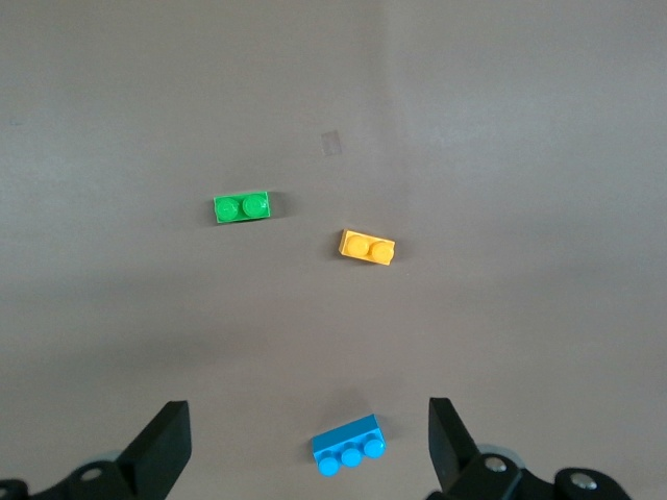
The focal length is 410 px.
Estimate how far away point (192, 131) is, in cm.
49.8
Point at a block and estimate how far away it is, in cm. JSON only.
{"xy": [357, 440], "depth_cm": 52.8}
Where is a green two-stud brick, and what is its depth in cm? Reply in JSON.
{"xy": [246, 205], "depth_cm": 46.6}
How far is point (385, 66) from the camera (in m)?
0.51
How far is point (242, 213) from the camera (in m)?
0.47
